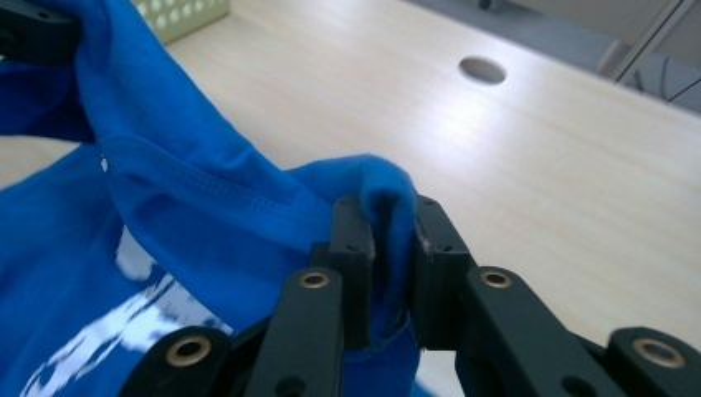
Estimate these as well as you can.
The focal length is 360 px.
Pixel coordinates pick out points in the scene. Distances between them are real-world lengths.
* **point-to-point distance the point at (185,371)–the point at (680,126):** 47.2 centimetres
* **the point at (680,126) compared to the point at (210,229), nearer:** the point at (210,229)
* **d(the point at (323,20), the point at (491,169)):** 25.5 centimetres
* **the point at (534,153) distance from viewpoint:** 30.4 centimetres
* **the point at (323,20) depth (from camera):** 40.2 centimetres
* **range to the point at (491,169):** 28.5 centimetres
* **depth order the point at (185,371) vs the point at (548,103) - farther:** the point at (548,103)
